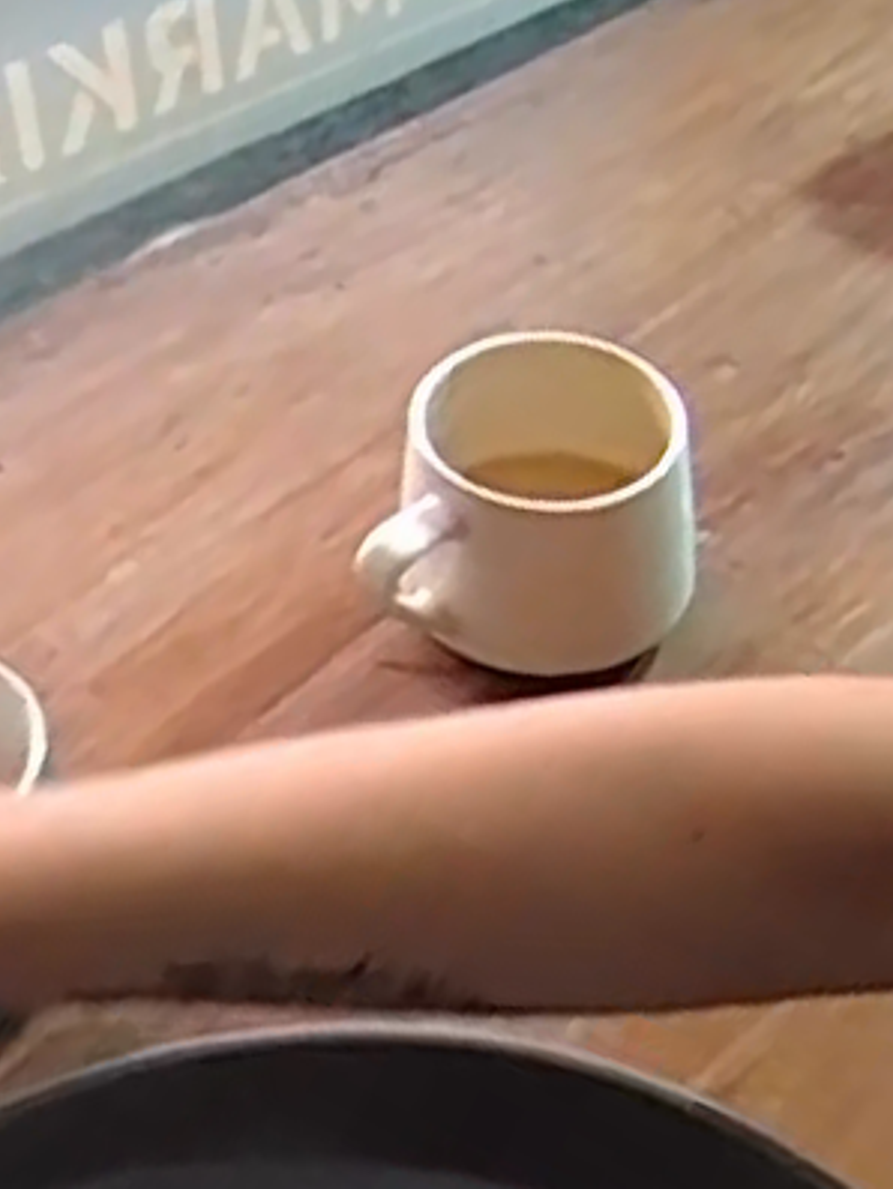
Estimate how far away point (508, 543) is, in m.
0.510
